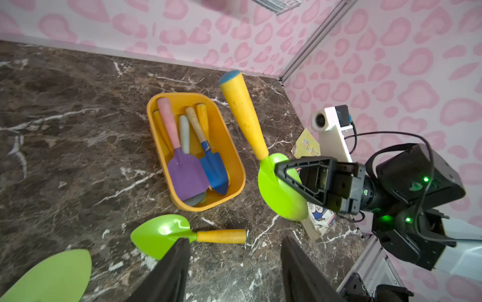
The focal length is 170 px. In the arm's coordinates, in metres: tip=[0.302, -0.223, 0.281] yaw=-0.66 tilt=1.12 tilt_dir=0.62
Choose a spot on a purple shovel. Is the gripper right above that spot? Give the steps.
Purple shovel: pixel (187, 172)
Going straight down, the gripper lands at: (154, 260)
Error right in the image ≈ 0.023 m
Error up in the image ≈ 0.147 m
Image right, in the arm's axes = (cos(yaw), sin(yaw)) = (cos(-0.66), sin(-0.66)) = (0.790, -0.613)
Image up, in the arm's axes = (-sin(yaw), cos(yaw)) = (0.613, 0.790)
Move = error right × image right + error up × image up = 0.023 × (0.790, -0.613) + 0.147 × (0.613, 0.790) = (0.108, 0.102) m
Target = tip + move = (0.302, -0.223) + (0.108, 0.102) = (0.410, -0.121) m
Length of the move = √(0.108² + 0.102²) = 0.149 m
Lined up (within 0.02 m)? 0.149 ≥ 0.02, so no
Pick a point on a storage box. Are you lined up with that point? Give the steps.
Storage box: pixel (235, 167)
Going straight down, the gripper lands at: (154, 260)
Error right in the image ≈ 0.126 m
Error up in the image ≈ 0.174 m
Image right, in the arm's axes = (cos(yaw), sin(yaw)) = (cos(-0.66), sin(-0.66)) = (0.790, -0.613)
Image up, in the arm's axes = (-sin(yaw), cos(yaw)) = (0.613, 0.790)
Move = error right × image right + error up × image up = 0.126 × (0.790, -0.613) + 0.174 × (0.613, 0.790) = (0.206, 0.060) m
Target = tip + move = (0.302, -0.223) + (0.206, 0.060) = (0.508, -0.163) m
Length of the move = √(0.206² + 0.060²) = 0.215 m
Lined up (within 0.02 m)? 0.215 ≥ 0.02, so no
